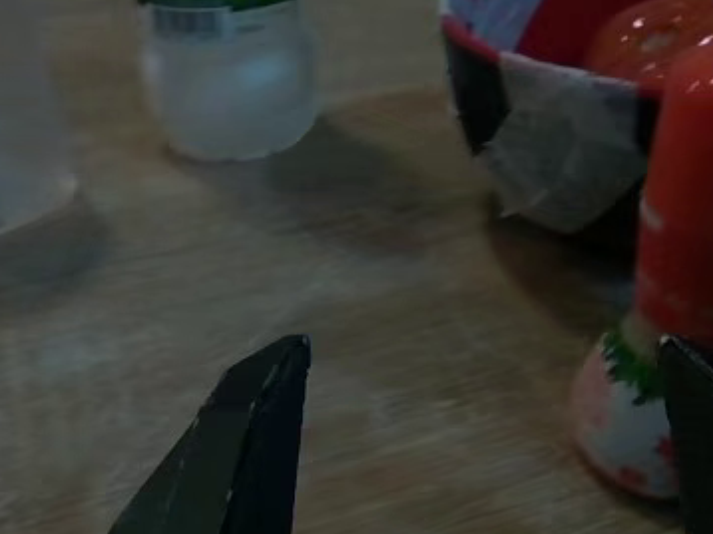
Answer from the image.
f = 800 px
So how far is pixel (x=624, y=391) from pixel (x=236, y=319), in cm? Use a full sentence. In the real scene, pixel (x=624, y=391) and pixel (x=236, y=319) are separated by 11.0 centimeters, point to point.
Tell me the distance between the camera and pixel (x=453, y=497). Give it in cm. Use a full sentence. The camera sees pixel (x=453, y=497) at a depth of 17.6 centimeters.
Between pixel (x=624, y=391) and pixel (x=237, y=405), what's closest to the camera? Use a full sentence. Of pixel (x=624, y=391) and pixel (x=237, y=405), the lower depth value goes to pixel (x=237, y=405).
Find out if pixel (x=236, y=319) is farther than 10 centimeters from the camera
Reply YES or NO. YES
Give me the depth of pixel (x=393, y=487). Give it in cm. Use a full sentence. Seen from the camera, pixel (x=393, y=487) lies at a depth of 17.9 centimeters.
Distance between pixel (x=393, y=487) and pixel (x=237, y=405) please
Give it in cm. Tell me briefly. Straight-line distance, pixel (x=393, y=487) to pixel (x=237, y=405): 10.0 centimeters.
